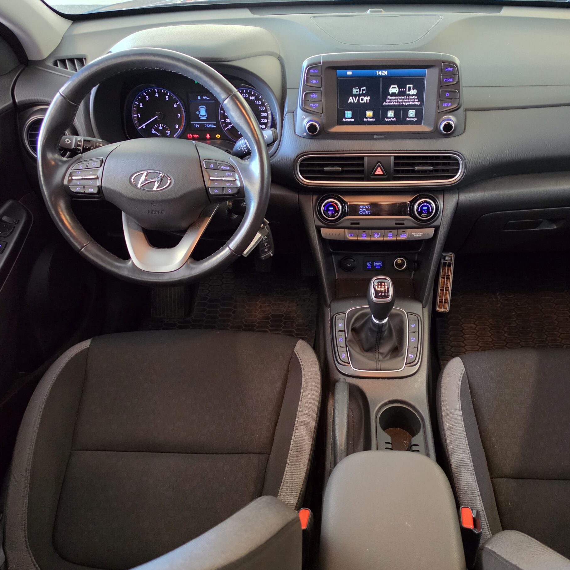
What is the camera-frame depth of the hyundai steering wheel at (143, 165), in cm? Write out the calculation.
Opposite edges: (152, 48), (152, 284)
Physical span across the view ~ 38.6 cm
Span in pixels = 284 - 48 = 236 px
Focal length ~ 530 px
Distance from the camera = focal length * physical span / span in pixels = 530 * 38.6 / 236 = 86.7 cm
